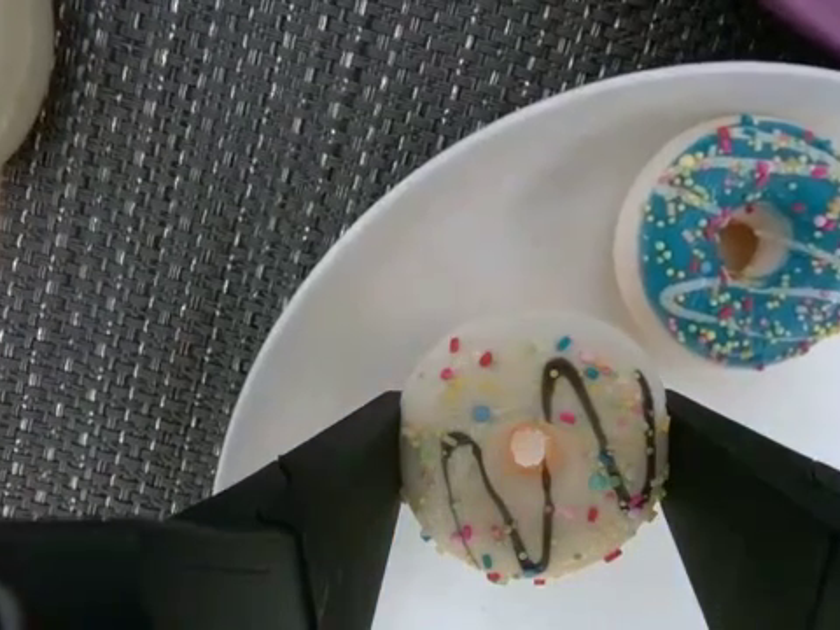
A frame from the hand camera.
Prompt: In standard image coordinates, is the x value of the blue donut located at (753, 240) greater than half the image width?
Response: yes

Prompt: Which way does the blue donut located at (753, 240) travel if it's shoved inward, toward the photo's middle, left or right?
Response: left

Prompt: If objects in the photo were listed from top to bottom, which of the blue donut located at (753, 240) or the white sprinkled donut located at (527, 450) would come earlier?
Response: the blue donut

